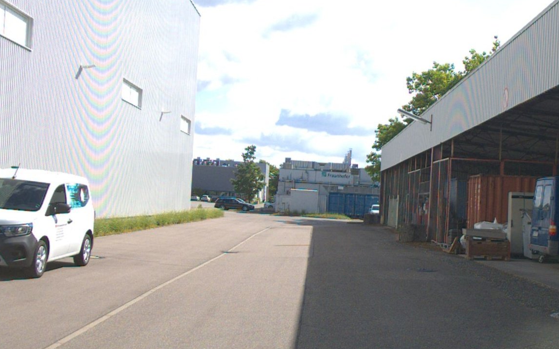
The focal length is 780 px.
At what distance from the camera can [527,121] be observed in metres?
32.8

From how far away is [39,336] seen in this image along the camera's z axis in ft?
29.5

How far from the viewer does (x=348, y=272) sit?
1737cm

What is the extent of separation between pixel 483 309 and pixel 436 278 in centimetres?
490

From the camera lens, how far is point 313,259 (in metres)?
21.1

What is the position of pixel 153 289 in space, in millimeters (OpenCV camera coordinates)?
(-2137, 1881, 13645)

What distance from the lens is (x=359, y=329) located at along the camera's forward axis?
9.60m

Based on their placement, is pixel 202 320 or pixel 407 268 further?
pixel 407 268

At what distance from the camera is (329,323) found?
10.1 meters

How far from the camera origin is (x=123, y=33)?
38.1m

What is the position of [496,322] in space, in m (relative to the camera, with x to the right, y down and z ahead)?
(2.88, 1.88, 10.19)

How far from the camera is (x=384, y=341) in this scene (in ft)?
28.8

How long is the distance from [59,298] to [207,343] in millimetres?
4091

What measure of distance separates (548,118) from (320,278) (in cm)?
1956

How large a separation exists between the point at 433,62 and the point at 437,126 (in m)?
39.3

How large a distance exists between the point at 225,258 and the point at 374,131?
4969 centimetres

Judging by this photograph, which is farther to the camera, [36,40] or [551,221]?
[36,40]

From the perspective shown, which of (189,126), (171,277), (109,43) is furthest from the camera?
(189,126)

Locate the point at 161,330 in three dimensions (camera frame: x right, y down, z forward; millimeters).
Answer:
(-1411, 1784, 9526)

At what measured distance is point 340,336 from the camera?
9075 mm

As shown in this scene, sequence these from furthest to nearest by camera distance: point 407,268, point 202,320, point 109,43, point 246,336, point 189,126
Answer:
point 189,126
point 109,43
point 407,268
point 202,320
point 246,336

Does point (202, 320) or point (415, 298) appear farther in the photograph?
point (415, 298)

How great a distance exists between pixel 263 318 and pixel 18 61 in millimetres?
17662
